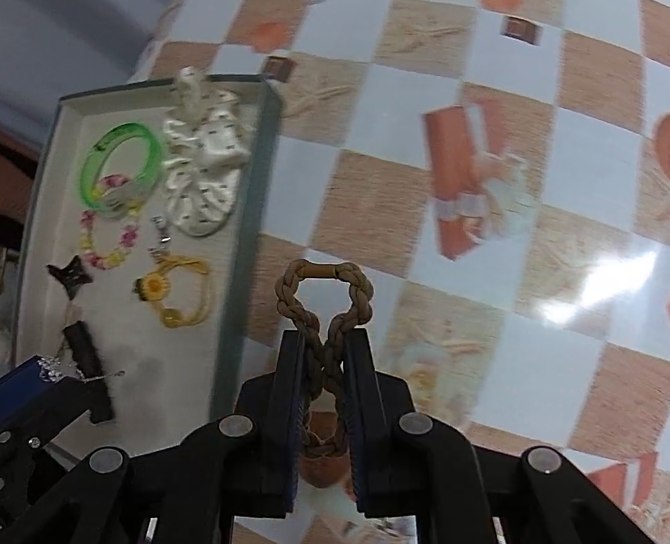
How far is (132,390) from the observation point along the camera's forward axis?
10.99 inches

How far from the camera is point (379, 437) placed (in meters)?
0.075

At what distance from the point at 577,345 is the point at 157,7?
2.015 ft

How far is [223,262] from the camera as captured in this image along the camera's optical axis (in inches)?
10.59

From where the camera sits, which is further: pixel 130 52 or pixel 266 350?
pixel 130 52

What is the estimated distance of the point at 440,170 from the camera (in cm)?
24.3

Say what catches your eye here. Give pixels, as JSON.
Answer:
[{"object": "brown braided bracelet", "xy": [325, 291]}]

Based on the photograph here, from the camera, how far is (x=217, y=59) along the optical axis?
292 millimetres

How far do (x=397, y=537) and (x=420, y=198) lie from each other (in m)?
0.213

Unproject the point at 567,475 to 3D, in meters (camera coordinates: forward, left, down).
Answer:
(0.058, -0.039, 0.035)

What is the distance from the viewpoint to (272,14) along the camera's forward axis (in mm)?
284

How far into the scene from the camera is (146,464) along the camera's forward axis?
0.067 m

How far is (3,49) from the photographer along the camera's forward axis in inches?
14.68

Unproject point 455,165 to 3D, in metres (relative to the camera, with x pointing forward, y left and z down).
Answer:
(0.241, -0.073, -0.063)

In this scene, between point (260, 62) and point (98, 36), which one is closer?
point (260, 62)

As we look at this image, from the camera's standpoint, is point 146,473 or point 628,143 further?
point 628,143

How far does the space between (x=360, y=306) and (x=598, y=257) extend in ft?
0.553

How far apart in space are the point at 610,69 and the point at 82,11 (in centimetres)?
61.2
